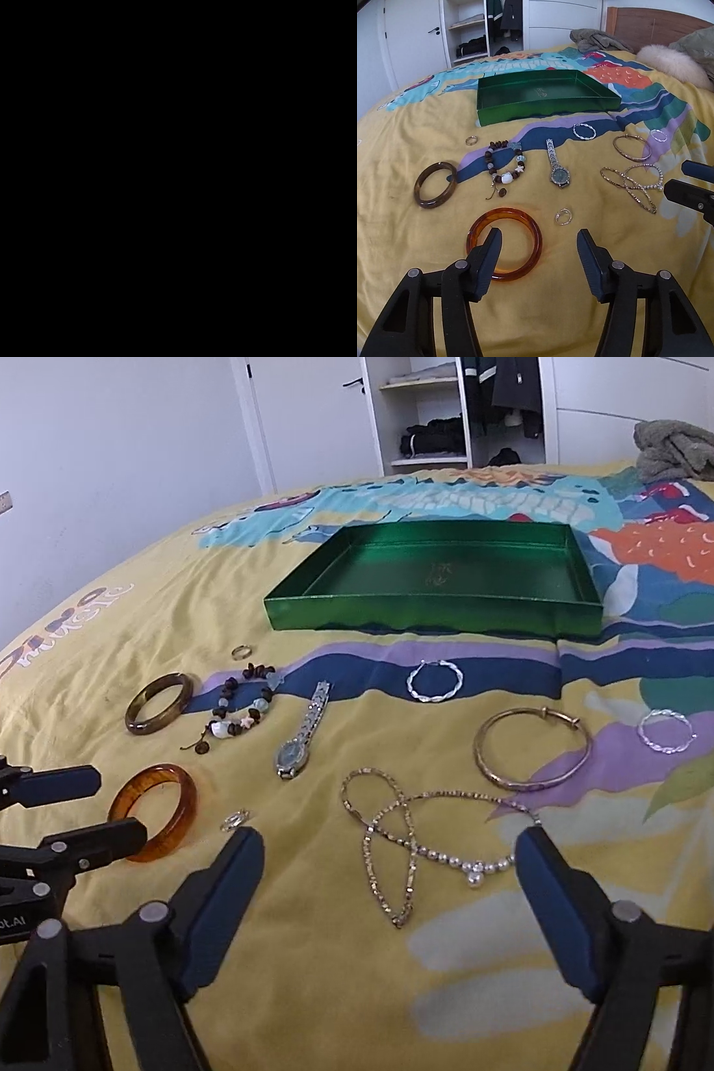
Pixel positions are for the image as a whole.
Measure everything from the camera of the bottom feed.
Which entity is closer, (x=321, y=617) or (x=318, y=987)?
(x=318, y=987)

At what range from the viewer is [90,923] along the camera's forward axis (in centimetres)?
18.3

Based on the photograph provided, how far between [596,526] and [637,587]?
0.22 meters

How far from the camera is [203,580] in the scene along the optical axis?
559mm

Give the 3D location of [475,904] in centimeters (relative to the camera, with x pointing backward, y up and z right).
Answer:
(-15.3, -8.3, 5.0)

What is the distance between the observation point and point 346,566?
1.535 ft

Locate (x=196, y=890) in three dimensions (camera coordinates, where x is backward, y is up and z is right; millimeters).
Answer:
(-79, -39, -37)

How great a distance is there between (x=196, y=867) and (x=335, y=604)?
0.24 meters

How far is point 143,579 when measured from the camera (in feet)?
2.28

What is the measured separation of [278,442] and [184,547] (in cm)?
191.7

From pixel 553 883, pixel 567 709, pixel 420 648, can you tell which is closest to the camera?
pixel 553 883

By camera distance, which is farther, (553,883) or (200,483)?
(200,483)

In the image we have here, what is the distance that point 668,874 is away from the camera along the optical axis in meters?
0.13

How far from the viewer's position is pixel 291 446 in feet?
6.99

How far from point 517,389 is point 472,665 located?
150.7 centimetres

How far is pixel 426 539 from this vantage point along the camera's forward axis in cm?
47.9

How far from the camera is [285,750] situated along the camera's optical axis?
258 mm
